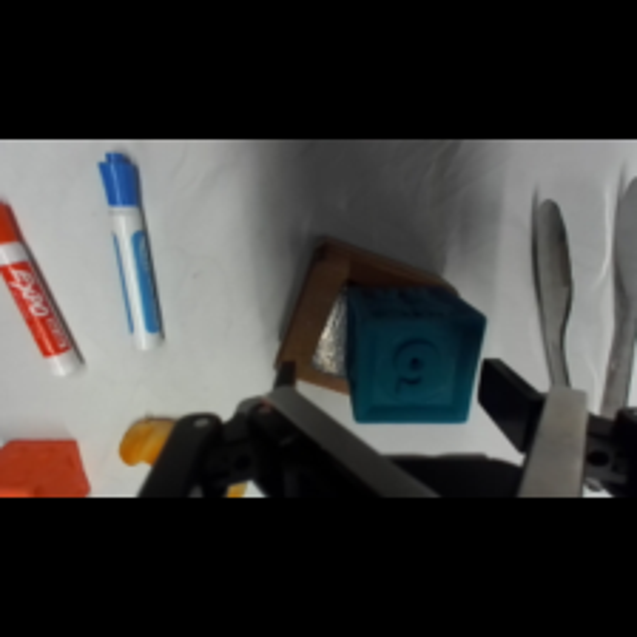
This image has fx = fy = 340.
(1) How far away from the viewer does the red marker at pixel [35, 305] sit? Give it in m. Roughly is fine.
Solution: 0.23 m
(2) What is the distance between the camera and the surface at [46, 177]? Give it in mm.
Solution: 211 mm
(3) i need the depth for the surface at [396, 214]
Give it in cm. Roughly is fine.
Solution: 22 cm
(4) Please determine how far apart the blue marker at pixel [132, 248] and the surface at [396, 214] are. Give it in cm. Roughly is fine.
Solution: 17 cm
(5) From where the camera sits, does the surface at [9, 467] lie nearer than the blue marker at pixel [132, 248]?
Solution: No
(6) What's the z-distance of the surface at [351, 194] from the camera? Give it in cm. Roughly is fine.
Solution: 21 cm
